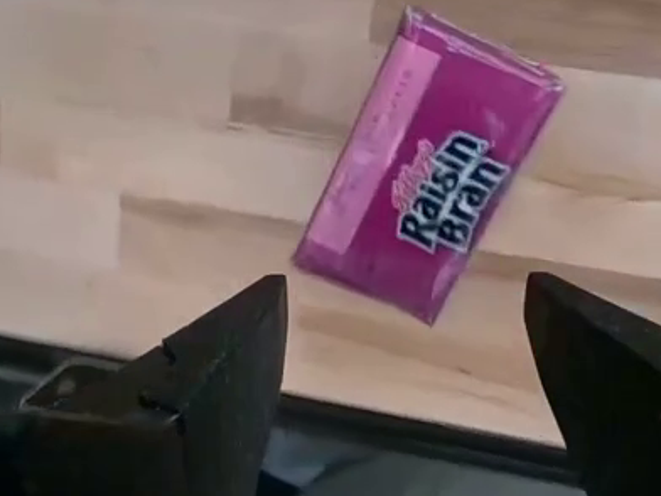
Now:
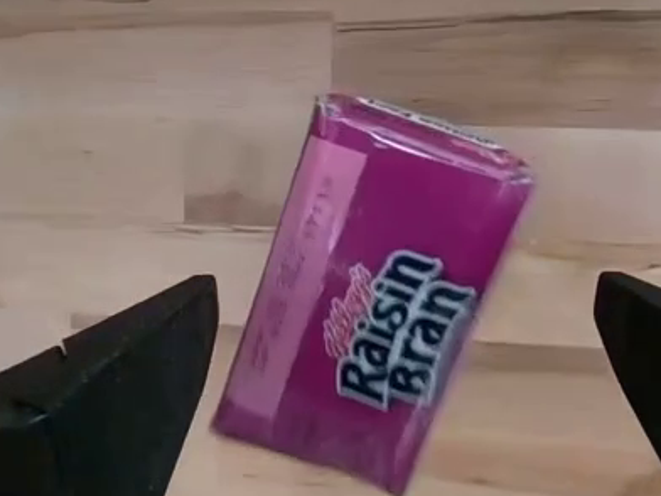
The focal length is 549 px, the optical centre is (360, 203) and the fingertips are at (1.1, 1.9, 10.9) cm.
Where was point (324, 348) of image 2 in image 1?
[391, 201]
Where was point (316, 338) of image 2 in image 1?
[385, 193]
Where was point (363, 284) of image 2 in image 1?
[427, 155]
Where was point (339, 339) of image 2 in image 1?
[403, 196]
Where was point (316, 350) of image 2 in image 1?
[384, 202]
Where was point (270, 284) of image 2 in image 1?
[352, 150]
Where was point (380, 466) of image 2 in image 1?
[421, 295]
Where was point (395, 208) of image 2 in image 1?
[457, 99]
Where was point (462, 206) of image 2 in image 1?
[508, 103]
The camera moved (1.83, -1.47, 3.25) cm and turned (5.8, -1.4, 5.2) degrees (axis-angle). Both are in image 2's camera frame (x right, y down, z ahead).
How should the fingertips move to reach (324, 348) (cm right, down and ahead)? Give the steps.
Match in image 1: (391, 201)
Lens distortion: small
Corrected for the turn = (391, 201) rotated by (-5.8, 1.4, -5.2) degrees = (407, 253)
Disparity in y = 253 - 348 = -95 px
Pixels from centre = 253 - 203 = 50 px
Depth = (focal length · move down - pixels from centre · move ahead) / disparity = (549 · (-1.47) - 50 · 3.25) / (-95) = (-807.03 - 162.5) / (-95) = -969.53 / (-95) = 10.2 cm
Right of the camera = (x - centre x) · depth / focal length = (324 - 360) · 10.2 / 549 = -0.7 cm
Down from the camera = (y - centre y) · depth / focal length = (348 - 203) · 10.2 / 549 = 2.7 cm
Offset = (right, down, depth) - fingertips = (-0.7, 2.7, 10.2) - (1.1, 1.9, 10.9) = (-1.8, 0.8, -0.7) cm
Between the fingers? yes
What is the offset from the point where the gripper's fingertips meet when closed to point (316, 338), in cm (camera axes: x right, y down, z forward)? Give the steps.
Match in image 1: (385, 193)
Lens distortion: small
Corrected for the turn = (385, 193) rotated by (-5.8, 1.4, -5.2) degrees = (400, 246)
Disparity in y = 246 - 338 = -92 px
Pixels from centre = 246 - 203 = 43 px
Depth = (focal length · move down - pixels from centre · move ahead) / disparity = (549 · (-1.47) - 43 · 3.25) / (-92) = (-807.03 - 139.75) / (-92) = -946.78 / (-92) = 10.3 cm
Right of the camera = (x - centre x) · depth / focal length = (316 - 360) · 10.3 / 549 = -0.8 cm
Down from the camera = (y - centre y) · depth / focal length = (338 - 203) · 10.3 / 549 = 2.5 cm
Offset = (right, down, depth) - fingertips = (-0.8, 2.5, 10.3) - (1.1, 1.9, 10.9) = (-1.9, 0.6, -0.6) cm
Between the fingers? yes
